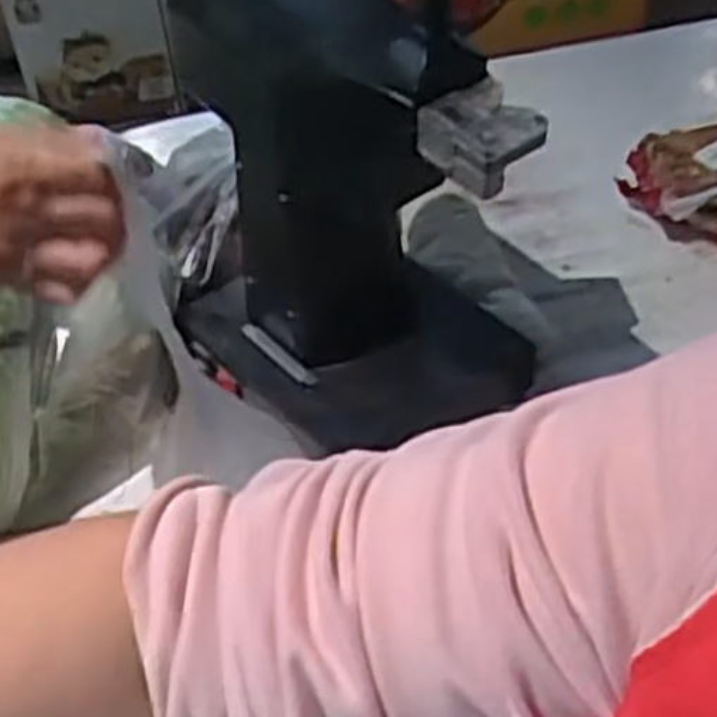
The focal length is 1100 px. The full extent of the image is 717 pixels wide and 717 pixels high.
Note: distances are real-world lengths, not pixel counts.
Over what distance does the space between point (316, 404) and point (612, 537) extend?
2.014ft

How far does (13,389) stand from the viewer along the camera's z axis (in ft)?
2.779

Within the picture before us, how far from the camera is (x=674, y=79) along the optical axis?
1219mm

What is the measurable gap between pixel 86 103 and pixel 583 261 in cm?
198.8

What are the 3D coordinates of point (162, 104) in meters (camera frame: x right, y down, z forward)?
(-0.466, -0.595, 2.698)

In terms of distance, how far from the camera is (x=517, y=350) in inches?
36.76

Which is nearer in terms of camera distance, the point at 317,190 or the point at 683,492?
the point at 683,492

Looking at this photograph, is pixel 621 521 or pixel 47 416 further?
pixel 47 416

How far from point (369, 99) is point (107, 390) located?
342mm

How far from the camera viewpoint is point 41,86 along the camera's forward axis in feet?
9.159

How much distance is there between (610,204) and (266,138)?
448 millimetres

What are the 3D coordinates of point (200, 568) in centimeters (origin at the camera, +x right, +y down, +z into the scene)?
(-4.7, 6.2, 32.2)

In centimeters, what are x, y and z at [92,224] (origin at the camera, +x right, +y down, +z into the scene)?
(-13.3, -6.6, 55.9)

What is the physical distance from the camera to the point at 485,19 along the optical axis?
2460 mm

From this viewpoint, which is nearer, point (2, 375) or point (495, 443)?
point (495, 443)

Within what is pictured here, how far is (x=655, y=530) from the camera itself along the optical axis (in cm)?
26.3

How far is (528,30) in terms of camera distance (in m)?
2.487

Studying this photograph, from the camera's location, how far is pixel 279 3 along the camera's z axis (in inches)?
29.28

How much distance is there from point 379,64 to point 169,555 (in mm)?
425

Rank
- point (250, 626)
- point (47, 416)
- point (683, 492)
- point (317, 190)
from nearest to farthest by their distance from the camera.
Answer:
1. point (683, 492)
2. point (250, 626)
3. point (317, 190)
4. point (47, 416)

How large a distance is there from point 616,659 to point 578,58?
3.365ft

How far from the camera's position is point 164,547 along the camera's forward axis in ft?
1.057

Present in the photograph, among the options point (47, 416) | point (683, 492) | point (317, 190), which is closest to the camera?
point (683, 492)
